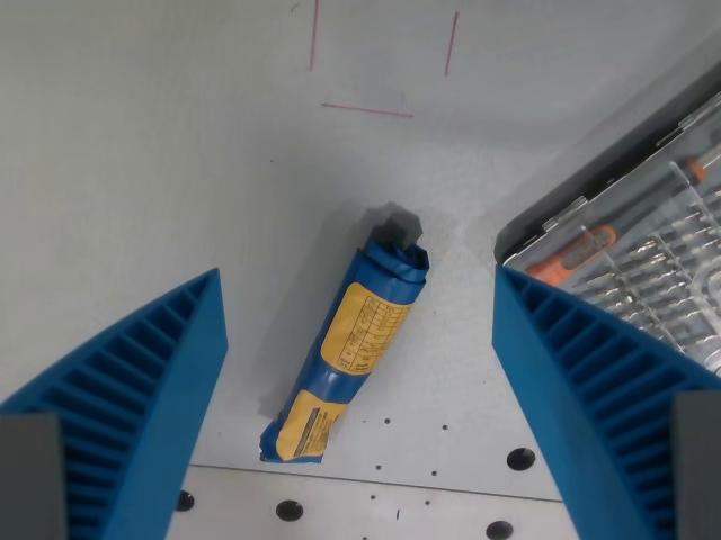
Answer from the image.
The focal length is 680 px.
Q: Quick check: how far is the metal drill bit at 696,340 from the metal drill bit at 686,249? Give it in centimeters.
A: 5.3
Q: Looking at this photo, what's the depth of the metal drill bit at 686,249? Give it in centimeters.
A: 35.0
